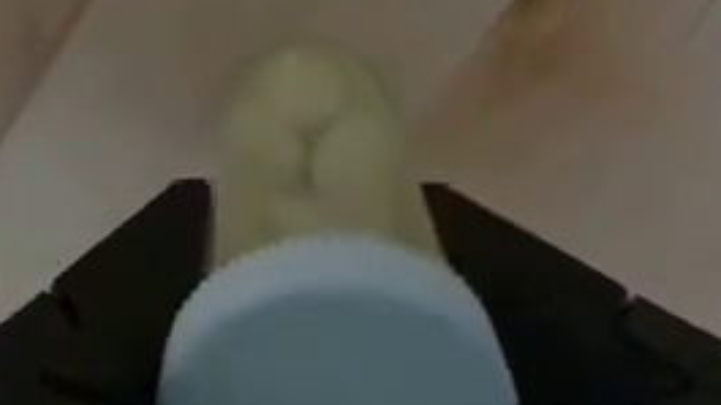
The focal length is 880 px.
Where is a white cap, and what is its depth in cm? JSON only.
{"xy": [336, 390], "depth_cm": 6.1}
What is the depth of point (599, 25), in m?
0.110
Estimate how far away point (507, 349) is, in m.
0.072
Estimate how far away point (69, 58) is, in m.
0.110
